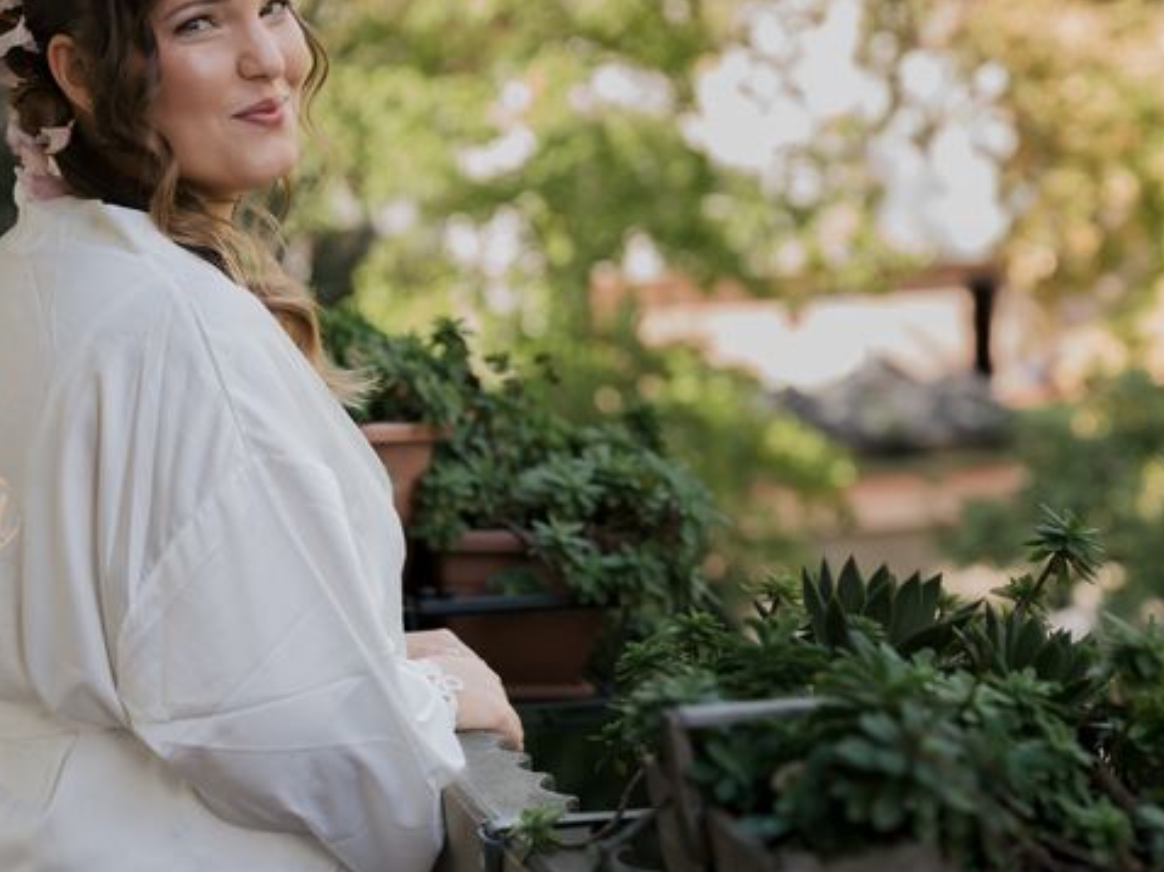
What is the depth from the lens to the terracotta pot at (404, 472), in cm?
245.7
